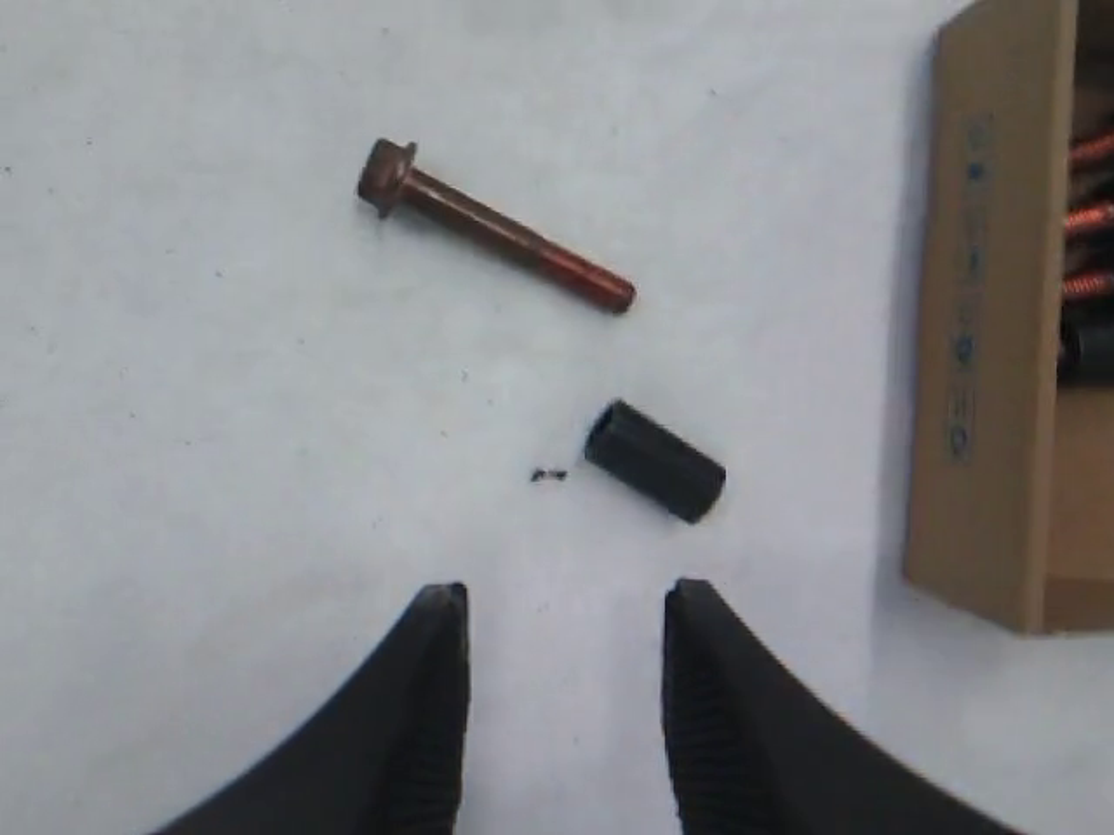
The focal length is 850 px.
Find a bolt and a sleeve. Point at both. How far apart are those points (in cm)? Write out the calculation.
Bolt: at (495, 228), depth ≈ 21.2 cm
Sleeve: at (653, 461), depth ≈ 21.7 cm
Difference in the image plane ≈ 7.1 cm
Depth difference = 21.7 - 21.2 = 0.5 cm
Total distance = √(difference in the image plane² + depth difference²) = √(7.1² + 0.5²) = 7.1 cm
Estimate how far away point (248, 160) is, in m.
0.208
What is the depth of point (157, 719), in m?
0.212
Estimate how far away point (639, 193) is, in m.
0.222
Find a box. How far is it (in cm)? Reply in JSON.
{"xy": [984, 347], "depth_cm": 20.7}
